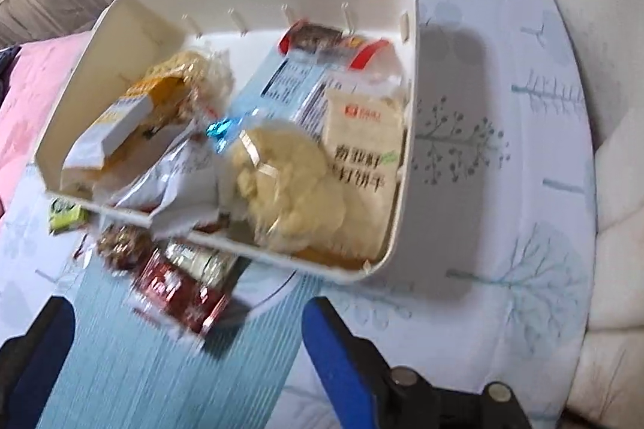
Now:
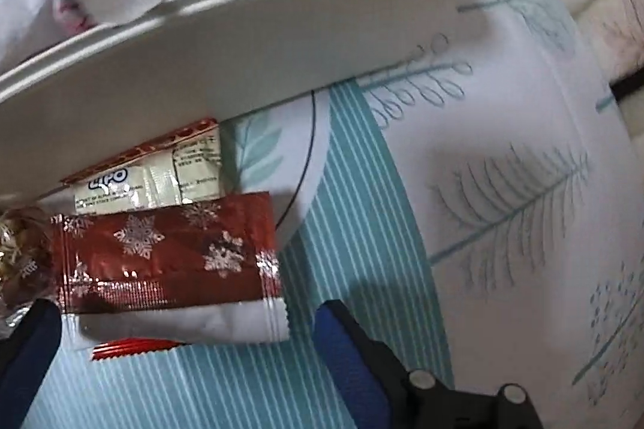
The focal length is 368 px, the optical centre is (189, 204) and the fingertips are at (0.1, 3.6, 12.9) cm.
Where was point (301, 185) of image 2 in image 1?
[256, 307]
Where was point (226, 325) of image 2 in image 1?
[178, 333]
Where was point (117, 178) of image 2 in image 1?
[186, 251]
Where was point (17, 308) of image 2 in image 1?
[119, 270]
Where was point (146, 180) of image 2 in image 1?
[195, 259]
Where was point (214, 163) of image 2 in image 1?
[224, 272]
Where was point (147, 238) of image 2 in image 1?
[175, 283]
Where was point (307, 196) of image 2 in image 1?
[255, 313]
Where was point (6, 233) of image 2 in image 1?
[132, 241]
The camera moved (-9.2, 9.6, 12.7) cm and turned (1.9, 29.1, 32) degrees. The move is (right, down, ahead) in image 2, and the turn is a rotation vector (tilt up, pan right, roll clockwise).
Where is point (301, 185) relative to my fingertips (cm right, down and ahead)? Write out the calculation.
Match in image 1: (256, 307)
Lens distortion: small
Corrected for the turn = (256, 307) rotated by (-1.9, -29.1, -32) degrees = (124, 320)
Disparity in x = 124 − 301 = -177 px
Pixels from centre = 124 − 189 = -65 px
Depth = (focal length × move right − pixels from centre × move ahead) / disparity = (368 × (-9.2) − (-65) × 12.7) / (-177) = (-3385.6 − (-825.5)) / (-177) = -2560.1 / (-177) = 14.5 cm
Right of the camera ≈ 4.6 cm
Down from the camera ≈ -0.8 cm
From the fingertips = (right, down, depth) − fingertips = (4.6, -0.8, 14.5) − (0.1, 3.6, 12.9) = (4.5, -4.4, 1.6) cm
Between the fingers? no
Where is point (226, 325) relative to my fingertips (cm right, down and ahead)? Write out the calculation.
Match in image 1: (178, 333)
Lens distortion: small
Corrected for the turn = (178, 333) rotated by (-1.9, -29.1, -32) degrees = (69, 400)
Disparity in x = 69 − 226 = -157 px
Pixels from centre = 69 − 189 = -120 px
Depth = (focal length × move right − pixels from centre × move ahead) / disparity = (368 × (-9.2) − (-120) × 12.7) / (-157) = (-3385.6 − (-1524)) / (-157) = -1861.6 / (-157) = 11.9 cm
Right of the camera ≈ 1.3 cm
Down from the camera ≈ 4.1 cm
From the fingertips = (right, down, depth) − fingertips = (1.3, 4.1, 11.9) − (0.1, 3.6, 12.9) = (1.2, 0.5, -1.0) cm
Between the fingers? yes
